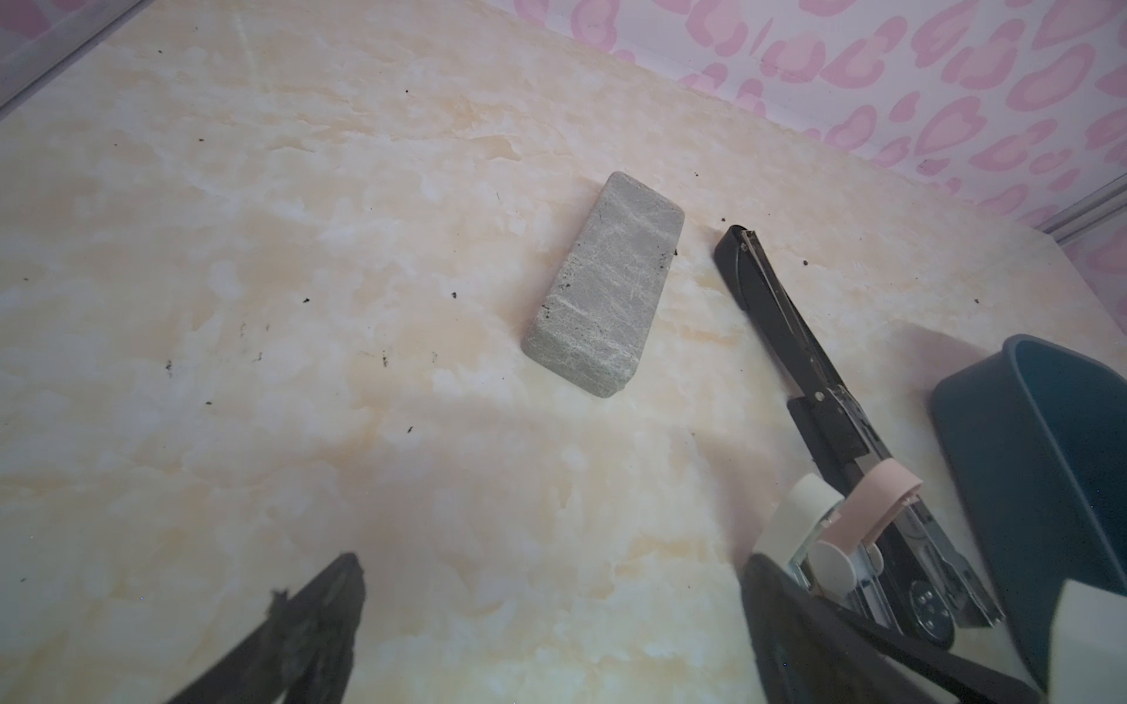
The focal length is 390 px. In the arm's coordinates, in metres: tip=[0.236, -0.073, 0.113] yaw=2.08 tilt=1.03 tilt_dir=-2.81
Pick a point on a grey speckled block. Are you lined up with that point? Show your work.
Grey speckled block: pixel (589, 331)
Spot straight below the gripper: (476, 591)
Offset right in the image: about 0.047 m
Offset up in the image: about 0.119 m
Image right, in the arm's axes = (cos(yaw), sin(yaw)) = (cos(2.08), sin(2.08)) = (-0.487, 0.873)
Image up, in the arm's axes = (-sin(yaw), cos(yaw)) = (-0.873, -0.487)
Move = offset right * image right + offset up * image up = 0.047 * (-0.487, 0.873) + 0.119 * (-0.873, -0.487) = (-0.127, -0.017) m
Goal = tip + move = (0.236, -0.073) + (-0.127, -0.017) = (0.109, -0.090) m
Length of the move = sqrt((-0.127)^2 + (-0.017)^2) = 0.128 m
Lined up (within 0.02 m)? 0.128 >= 0.02, so no
